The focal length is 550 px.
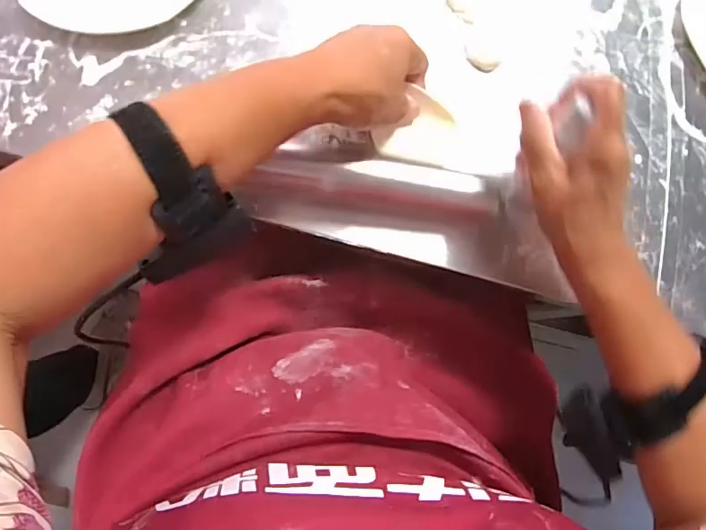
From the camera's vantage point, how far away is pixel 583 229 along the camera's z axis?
31.1 cm

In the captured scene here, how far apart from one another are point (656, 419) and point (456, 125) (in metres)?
0.252

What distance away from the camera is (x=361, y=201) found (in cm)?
35.5

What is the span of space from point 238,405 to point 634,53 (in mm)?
455

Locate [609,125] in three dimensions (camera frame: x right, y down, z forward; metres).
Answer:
(0.149, -0.078, 0.287)

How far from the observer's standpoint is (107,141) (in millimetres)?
218

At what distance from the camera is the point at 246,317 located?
421mm

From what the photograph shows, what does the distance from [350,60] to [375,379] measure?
0.687 feet

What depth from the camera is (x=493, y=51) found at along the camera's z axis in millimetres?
417

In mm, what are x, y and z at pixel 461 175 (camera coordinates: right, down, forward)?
(80, -65, 392)

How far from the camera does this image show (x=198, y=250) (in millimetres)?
310

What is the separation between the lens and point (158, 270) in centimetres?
30.0

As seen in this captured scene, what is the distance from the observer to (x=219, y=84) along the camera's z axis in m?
0.250

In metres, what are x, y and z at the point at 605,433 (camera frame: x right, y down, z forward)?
(0.177, 0.118, 0.343)

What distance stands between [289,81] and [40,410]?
1282 mm

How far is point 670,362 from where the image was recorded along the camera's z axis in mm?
309
